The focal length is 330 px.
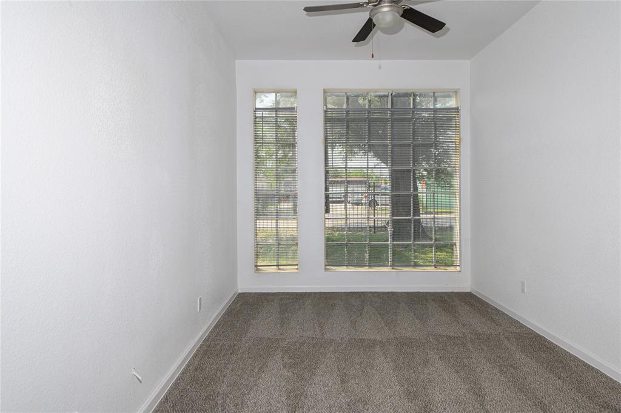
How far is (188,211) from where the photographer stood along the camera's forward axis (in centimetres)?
246

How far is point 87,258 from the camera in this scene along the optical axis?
4.38 feet

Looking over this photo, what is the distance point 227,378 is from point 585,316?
2554mm

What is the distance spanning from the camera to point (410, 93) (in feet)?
13.5

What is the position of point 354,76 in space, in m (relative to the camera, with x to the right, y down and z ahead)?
(0.54, -1.61, 4.05)

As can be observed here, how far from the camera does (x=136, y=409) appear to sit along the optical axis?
1698 millimetres

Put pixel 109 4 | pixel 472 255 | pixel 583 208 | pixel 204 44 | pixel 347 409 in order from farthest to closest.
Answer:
pixel 472 255, pixel 204 44, pixel 583 208, pixel 347 409, pixel 109 4

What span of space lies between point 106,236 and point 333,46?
309 cm

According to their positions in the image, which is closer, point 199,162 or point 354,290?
point 199,162

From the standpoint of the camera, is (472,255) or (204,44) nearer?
(204,44)

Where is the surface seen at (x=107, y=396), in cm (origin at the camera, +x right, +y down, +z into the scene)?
(-90, 85, 146)

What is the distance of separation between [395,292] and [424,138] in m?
1.94

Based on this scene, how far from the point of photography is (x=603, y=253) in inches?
87.5

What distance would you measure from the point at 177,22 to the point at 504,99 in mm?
3072

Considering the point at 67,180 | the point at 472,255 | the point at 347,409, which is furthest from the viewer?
the point at 472,255

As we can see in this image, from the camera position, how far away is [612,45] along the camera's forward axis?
212 centimetres

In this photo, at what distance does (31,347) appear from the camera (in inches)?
42.4

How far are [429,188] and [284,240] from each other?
1.93m

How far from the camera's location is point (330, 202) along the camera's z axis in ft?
13.6

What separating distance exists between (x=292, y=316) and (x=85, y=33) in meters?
2.72

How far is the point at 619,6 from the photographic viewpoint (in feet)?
6.79

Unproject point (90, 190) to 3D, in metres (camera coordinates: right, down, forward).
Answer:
(-0.91, -0.06, 1.35)

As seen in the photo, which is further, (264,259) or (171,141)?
(264,259)
